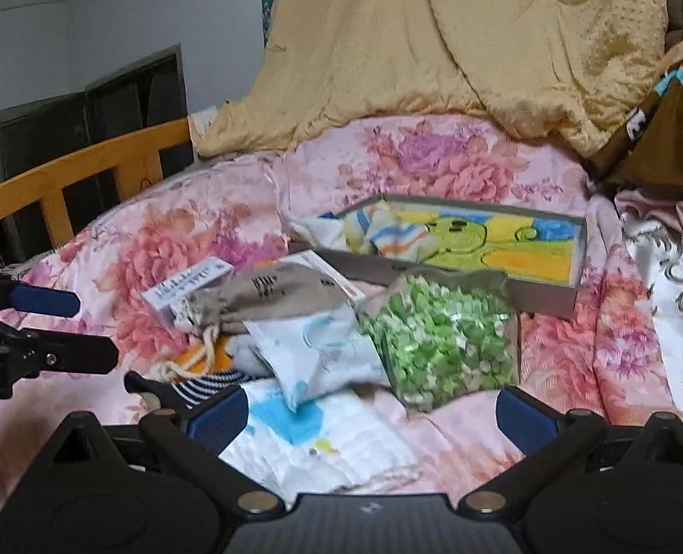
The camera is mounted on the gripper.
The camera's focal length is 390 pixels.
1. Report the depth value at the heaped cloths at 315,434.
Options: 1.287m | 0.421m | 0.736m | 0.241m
0.241m
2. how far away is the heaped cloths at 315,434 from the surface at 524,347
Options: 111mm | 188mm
188mm
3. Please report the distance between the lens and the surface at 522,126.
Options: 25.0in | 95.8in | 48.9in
25.0in
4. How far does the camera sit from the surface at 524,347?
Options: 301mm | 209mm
301mm
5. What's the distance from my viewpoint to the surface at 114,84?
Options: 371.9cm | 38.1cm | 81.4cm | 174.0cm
174.0cm
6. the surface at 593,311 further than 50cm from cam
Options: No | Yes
No
